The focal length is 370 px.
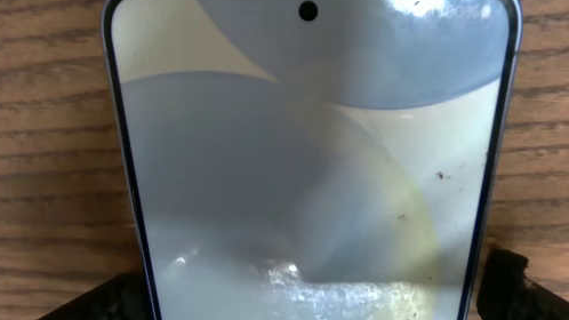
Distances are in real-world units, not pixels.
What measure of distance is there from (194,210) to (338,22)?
4.6 centimetres

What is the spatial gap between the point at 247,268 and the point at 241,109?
0.035 metres

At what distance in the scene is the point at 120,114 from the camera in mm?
72

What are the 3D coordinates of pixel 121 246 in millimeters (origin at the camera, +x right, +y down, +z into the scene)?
(-40, 22, 94)

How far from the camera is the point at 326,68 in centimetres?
6.5

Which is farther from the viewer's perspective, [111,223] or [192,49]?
[111,223]

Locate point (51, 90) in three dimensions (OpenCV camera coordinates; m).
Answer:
(-0.049, -0.015, 0.081)

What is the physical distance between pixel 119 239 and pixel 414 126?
7.4 centimetres

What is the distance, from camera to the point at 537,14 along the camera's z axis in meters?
0.070

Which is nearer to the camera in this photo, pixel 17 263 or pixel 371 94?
pixel 371 94

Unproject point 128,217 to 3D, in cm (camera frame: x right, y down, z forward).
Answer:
(-3.7, 1.4, 9.1)

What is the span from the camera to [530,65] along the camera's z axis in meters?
0.073

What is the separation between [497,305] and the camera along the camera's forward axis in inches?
3.25

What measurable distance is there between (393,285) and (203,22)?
0.066m

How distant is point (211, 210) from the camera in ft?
0.254

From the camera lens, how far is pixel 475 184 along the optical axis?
0.071 meters

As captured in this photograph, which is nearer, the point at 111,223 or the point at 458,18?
the point at 458,18

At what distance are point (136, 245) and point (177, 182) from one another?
2.9cm

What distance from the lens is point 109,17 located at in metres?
0.067

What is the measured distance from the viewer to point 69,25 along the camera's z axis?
76 mm

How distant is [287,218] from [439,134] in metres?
0.034
